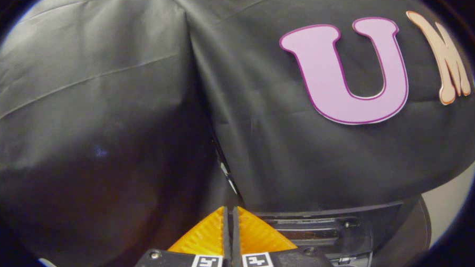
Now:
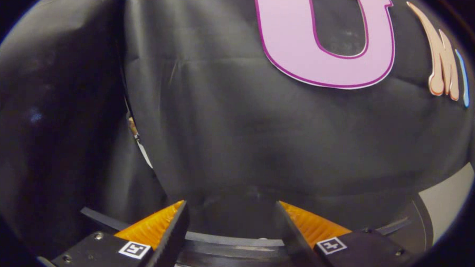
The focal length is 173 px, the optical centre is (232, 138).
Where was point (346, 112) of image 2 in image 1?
[375, 142]
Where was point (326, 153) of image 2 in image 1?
[367, 171]
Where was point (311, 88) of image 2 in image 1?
[350, 126]
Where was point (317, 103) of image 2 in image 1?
[356, 139]
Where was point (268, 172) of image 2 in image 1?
[331, 189]
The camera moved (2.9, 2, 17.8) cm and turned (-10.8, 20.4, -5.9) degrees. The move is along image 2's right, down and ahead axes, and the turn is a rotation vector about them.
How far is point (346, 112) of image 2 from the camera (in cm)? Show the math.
Match in image 1: (375, 142)
Lens distortion: too large to triangulate
Depth by eye ~ 24.6 cm
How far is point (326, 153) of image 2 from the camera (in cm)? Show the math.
Match in image 1: (367, 171)
Lens distortion: too large to triangulate
Depth by eye ~ 29.5 cm
